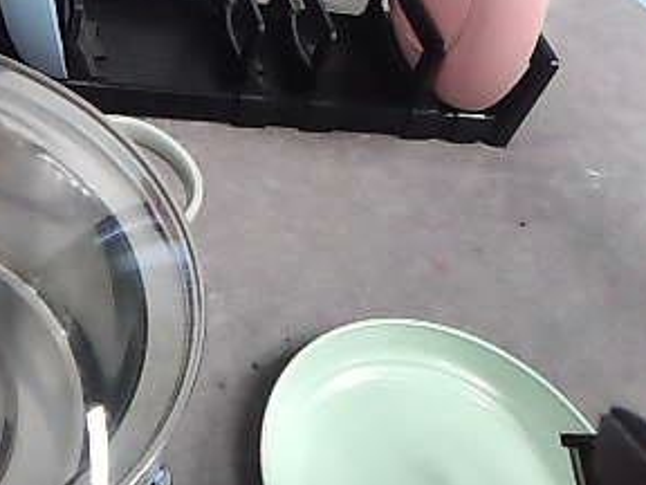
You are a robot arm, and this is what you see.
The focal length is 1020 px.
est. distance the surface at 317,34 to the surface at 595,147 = 26.4 centimeters.
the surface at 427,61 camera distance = 67.9 centimeters.
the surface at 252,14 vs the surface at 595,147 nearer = The surface at 252,14.
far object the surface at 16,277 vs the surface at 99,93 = The surface at 99,93.
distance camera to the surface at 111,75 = 64.1 centimeters.
